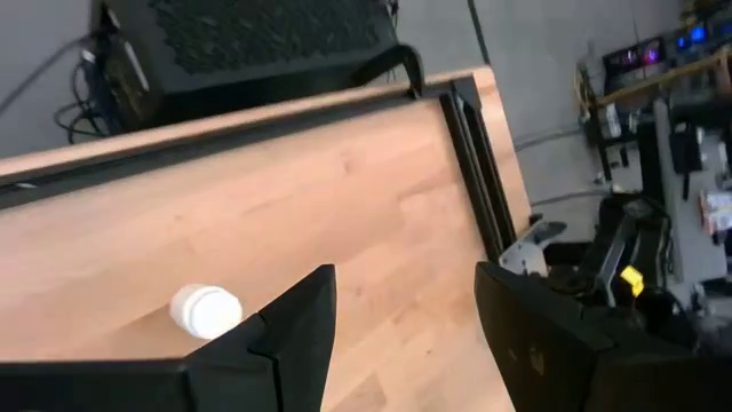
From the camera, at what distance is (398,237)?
0.51 m

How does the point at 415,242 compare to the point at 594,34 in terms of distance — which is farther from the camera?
the point at 594,34

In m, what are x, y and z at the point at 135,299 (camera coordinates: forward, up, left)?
(0.311, -0.076, 0.198)

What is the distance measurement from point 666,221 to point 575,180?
2.48m

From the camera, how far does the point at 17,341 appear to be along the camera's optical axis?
0.868 feet

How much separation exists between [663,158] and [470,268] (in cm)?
73.4

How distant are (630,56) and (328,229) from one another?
3651 mm

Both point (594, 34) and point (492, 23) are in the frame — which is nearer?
point (492, 23)

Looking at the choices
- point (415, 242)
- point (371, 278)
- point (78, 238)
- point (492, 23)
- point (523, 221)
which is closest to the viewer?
point (78, 238)

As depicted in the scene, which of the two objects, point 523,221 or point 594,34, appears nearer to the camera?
point 523,221

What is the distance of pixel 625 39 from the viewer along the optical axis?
387.1 centimetres

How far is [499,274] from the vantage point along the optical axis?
94mm

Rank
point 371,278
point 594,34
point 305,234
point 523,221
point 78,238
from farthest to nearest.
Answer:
point 594,34, point 523,221, point 371,278, point 305,234, point 78,238

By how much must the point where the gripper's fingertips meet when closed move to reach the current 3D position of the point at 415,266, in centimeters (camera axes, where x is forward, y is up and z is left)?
(42.1, -6.1, -5.7)

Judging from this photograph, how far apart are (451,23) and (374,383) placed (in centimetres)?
213.2

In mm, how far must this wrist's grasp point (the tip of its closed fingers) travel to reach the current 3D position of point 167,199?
298

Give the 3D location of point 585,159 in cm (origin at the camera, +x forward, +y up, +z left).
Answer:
(299.2, 40.9, -175.8)

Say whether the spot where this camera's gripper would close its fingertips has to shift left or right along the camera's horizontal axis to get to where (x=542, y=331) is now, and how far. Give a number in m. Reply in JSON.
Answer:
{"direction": "right", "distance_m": 0.023}

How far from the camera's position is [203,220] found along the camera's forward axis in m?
0.35

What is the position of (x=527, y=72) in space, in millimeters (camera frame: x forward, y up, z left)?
(2560, 954, -1105)

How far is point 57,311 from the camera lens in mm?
279

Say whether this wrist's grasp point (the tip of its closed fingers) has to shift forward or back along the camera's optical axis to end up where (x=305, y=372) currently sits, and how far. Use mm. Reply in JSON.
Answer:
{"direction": "back", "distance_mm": 36}

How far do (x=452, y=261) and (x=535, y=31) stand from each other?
2767 millimetres

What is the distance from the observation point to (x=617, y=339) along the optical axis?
0.200 feet

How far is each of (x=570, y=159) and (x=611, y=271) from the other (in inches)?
101.84

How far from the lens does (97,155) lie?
29.3 cm

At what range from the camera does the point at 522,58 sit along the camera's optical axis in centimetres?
252.4
